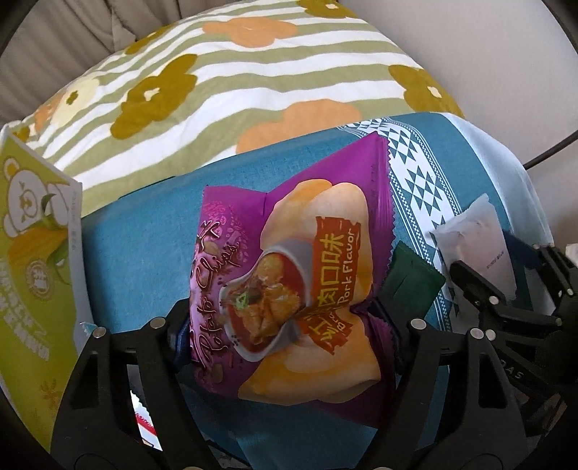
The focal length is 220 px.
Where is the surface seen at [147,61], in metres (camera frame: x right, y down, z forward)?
(-0.469, -0.532, 0.480)

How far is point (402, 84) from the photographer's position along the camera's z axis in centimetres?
44.6

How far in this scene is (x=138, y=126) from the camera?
1.268 feet

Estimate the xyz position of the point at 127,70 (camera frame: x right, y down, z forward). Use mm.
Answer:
(-569, -531, 487)

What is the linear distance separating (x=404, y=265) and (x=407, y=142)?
0.115 metres

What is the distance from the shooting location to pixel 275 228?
3.55 inches

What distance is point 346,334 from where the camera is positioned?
0.231 feet

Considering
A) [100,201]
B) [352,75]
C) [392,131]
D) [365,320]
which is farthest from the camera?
[352,75]

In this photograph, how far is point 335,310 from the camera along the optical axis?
7.7cm

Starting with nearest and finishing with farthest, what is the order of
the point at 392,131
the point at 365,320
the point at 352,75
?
the point at 365,320 < the point at 392,131 < the point at 352,75

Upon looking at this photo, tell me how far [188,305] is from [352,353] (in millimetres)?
68

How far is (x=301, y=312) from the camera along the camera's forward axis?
2.74 inches

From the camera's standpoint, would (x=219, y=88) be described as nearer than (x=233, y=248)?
No

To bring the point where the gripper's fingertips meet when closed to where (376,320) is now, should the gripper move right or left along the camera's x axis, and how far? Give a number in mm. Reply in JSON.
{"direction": "right", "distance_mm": 35}

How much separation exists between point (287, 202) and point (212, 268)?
0.043 metres

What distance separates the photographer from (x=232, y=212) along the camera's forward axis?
0.337ft

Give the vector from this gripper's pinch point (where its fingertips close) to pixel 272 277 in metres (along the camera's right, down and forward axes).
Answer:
(-0.005, -0.016, -0.058)

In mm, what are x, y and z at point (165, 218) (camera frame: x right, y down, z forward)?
(-96, -3, 155)

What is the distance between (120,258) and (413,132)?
29.1 centimetres

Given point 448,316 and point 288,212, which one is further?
point 448,316

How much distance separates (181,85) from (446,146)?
1.676 feet

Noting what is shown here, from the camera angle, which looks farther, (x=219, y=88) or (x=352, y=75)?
(x=352, y=75)

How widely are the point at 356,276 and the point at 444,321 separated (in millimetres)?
125

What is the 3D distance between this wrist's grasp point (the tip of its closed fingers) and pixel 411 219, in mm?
107

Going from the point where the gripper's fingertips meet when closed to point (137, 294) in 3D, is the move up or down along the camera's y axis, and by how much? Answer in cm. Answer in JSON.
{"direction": "down", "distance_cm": 2.1}

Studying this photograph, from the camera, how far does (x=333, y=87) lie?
427 mm

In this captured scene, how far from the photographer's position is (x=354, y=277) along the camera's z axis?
0.080 m
